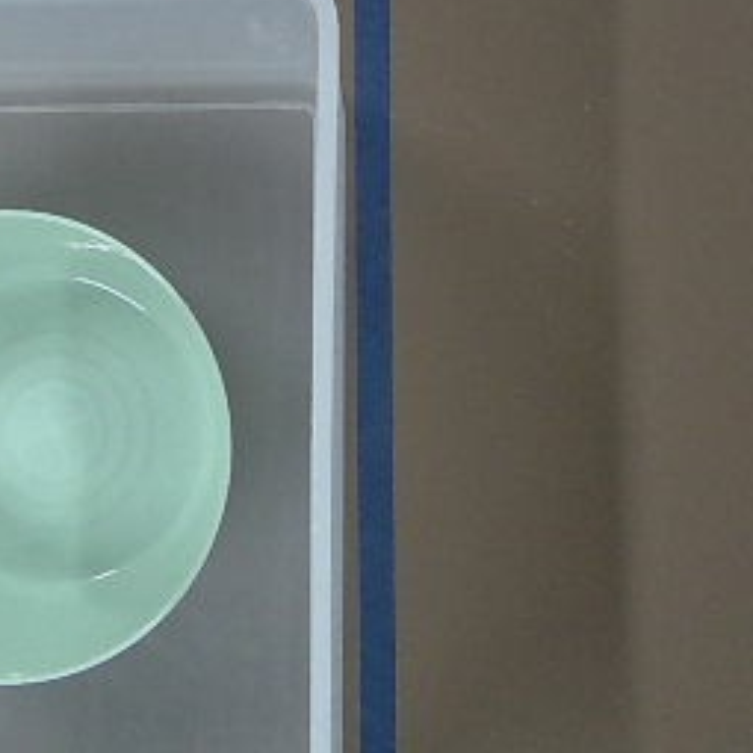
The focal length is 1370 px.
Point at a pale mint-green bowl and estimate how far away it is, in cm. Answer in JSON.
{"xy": [1, 400], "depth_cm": 40.1}
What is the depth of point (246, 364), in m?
0.393
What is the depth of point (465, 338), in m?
0.385
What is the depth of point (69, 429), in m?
0.398
